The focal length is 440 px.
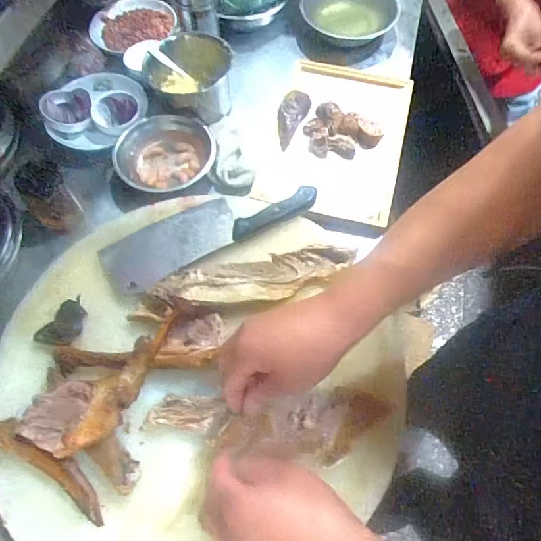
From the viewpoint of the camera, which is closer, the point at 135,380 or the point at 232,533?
the point at 232,533

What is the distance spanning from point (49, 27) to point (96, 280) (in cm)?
56.8

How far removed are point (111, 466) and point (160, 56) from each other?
68.4 cm

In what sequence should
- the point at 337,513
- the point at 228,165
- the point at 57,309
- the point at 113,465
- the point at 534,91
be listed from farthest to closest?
the point at 534,91, the point at 228,165, the point at 57,309, the point at 113,465, the point at 337,513

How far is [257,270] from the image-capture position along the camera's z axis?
0.53 meters

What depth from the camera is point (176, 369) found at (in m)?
0.49

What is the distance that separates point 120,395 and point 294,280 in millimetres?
230

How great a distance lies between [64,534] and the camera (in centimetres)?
42.8

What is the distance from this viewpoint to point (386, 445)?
0.44m

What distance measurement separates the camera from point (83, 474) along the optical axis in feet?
1.47

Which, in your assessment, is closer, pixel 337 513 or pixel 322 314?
pixel 337 513

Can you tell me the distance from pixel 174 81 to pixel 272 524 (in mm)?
730

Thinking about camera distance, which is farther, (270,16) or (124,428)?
(270,16)

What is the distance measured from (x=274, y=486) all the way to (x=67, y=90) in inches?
30.43

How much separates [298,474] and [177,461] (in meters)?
0.15

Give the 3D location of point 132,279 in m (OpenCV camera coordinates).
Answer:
(-0.169, 0.011, 0.540)

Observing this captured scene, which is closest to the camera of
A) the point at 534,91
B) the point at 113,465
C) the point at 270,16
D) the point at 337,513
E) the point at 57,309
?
the point at 337,513

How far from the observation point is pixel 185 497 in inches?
17.63

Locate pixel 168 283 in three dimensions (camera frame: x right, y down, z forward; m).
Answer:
(-0.121, 0.015, 0.521)

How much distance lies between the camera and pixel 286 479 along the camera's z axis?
1.190 feet

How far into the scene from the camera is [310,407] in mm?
463

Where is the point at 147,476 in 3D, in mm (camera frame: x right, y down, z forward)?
(-127, 212, 454)

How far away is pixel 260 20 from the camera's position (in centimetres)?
87.3
